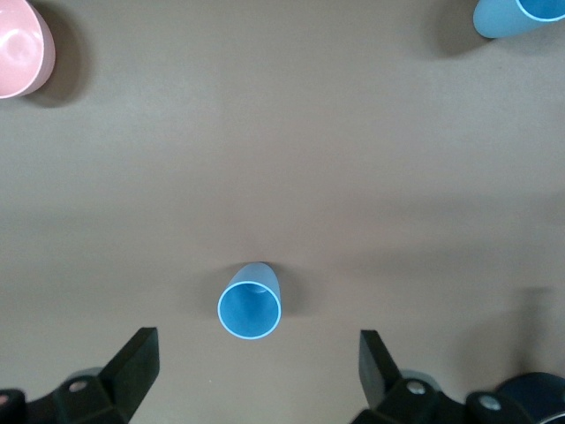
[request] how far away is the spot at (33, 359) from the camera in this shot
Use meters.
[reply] Somewhere near 0.565 m.
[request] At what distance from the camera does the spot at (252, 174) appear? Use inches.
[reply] Somewhere near 19.3 in.
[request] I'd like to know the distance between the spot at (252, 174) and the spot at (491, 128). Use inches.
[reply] I'd say 13.4 in.
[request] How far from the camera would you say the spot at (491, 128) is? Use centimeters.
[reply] Close to 47.1 cm.
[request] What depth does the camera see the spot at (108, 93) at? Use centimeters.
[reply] Somewhere near 47.2 cm.
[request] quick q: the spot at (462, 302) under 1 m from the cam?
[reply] Yes
